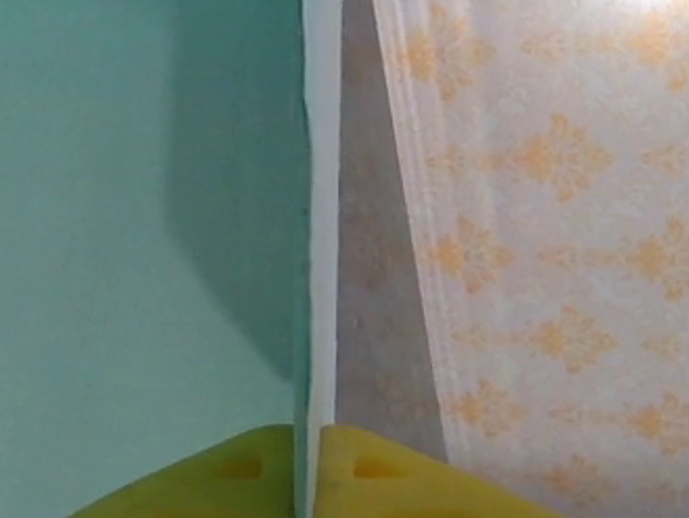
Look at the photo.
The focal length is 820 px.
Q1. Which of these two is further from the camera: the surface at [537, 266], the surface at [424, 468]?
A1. The farther one is the surface at [537, 266].

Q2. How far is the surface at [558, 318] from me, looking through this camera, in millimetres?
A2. I'd say 555 mm.

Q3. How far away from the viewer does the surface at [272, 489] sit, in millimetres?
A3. The surface at [272, 489] sits about 79 mm away.

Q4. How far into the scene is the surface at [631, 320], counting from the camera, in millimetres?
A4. It's roughly 540 mm from the lens.

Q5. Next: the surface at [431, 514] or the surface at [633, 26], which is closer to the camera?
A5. That's the surface at [431, 514].

